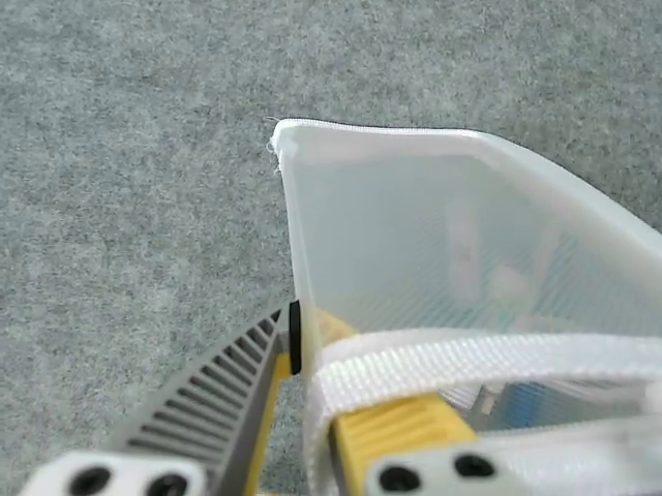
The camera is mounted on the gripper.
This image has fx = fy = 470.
Please tell me the depth of the surface at (456, 460) as seen from the camera.
a: 11.8 centimetres b: 6.0 centimetres

b: 6.0 centimetres

Is the surface at (266, 375) or is the surface at (93, 204) the farther one from the camera?
a: the surface at (93, 204) b: the surface at (266, 375)

a: the surface at (93, 204)

Distance of the surface at (439, 29) from camera < 10 centimetres?
a: Yes b: No

b: No

Estimate the distance that separates the surface at (554, 116) and the surface at (456, 460).
a: 20.0 centimetres b: 28.7 centimetres

b: 28.7 centimetres

The surface at (439, 29) from the surface at (266, 375), distance?
a: 13.0 centimetres b: 26.8 centimetres

b: 26.8 centimetres

The surface at (583, 129) to the surface at (117, 326), how far?
a: 30.2 centimetres b: 46.0 centimetres c: 19.8 centimetres

a: 30.2 centimetres

